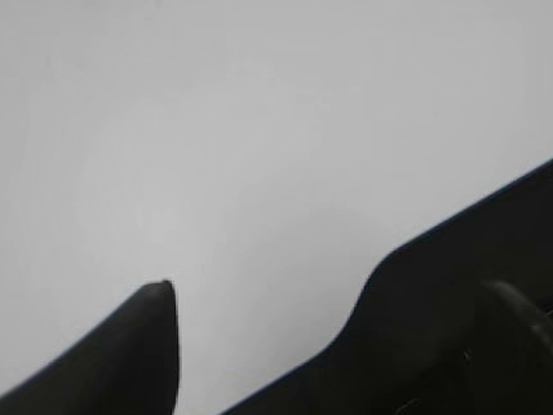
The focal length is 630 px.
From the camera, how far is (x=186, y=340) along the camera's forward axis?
31.1 centimetres

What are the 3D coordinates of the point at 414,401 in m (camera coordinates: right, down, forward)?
(0.223, 0.312, 1.049)

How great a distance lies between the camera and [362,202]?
0.328m

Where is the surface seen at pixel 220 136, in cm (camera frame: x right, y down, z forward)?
(-3.0, -3.8, 34.1)

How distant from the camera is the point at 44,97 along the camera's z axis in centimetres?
35.2

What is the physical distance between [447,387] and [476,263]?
21.5 centimetres

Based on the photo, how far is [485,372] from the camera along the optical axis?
0.366ft

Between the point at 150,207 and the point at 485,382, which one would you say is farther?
the point at 150,207

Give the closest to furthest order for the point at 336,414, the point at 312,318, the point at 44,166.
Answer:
the point at 312,318 < the point at 44,166 < the point at 336,414

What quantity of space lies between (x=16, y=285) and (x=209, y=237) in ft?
0.313

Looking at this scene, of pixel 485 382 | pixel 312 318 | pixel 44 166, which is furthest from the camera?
pixel 44 166

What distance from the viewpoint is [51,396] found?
0.273ft

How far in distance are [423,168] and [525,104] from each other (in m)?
0.070

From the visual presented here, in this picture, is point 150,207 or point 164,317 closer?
point 164,317

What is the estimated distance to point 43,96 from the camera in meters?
0.352

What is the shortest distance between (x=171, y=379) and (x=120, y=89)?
0.261m

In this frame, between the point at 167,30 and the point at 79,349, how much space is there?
0.971ft

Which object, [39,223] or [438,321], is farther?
[438,321]

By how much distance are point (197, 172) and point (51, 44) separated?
0.380 ft

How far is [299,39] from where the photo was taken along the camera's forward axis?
1.173 ft

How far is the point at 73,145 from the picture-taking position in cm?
34.3

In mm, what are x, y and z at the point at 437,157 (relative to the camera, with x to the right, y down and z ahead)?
(86, -27, 334)

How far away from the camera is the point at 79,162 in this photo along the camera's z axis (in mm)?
340
